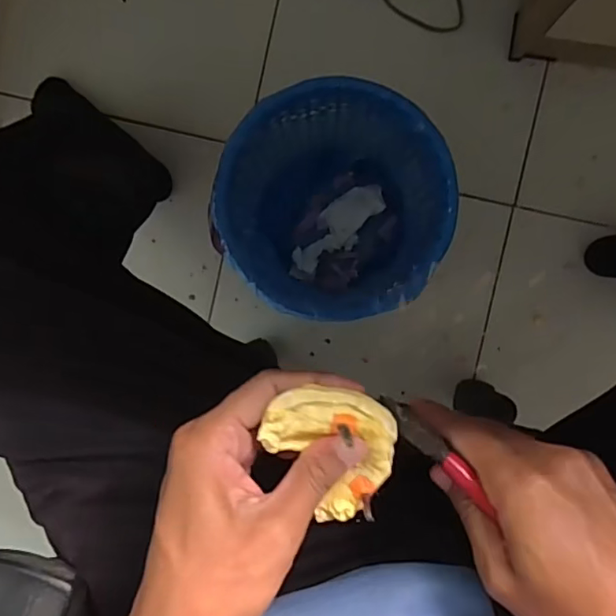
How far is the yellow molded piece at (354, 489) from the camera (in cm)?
25.4
